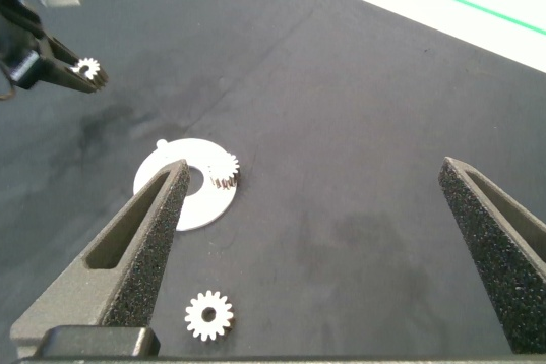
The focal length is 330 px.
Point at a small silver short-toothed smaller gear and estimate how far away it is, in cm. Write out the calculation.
Pixel: (210, 315)
Opposite edges: (185, 320), (231, 311)
Size in the image = sqrt((231 - 185)^2 + (320 - 311)^2) = 47 px
Real size ≈ 5.0 cm
Distance from the camera = focal length * real size / size in the image = 330 * 5.0 / 47 = 35.1 cm
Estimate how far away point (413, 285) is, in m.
0.40
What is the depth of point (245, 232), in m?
0.42
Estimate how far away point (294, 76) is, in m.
0.56
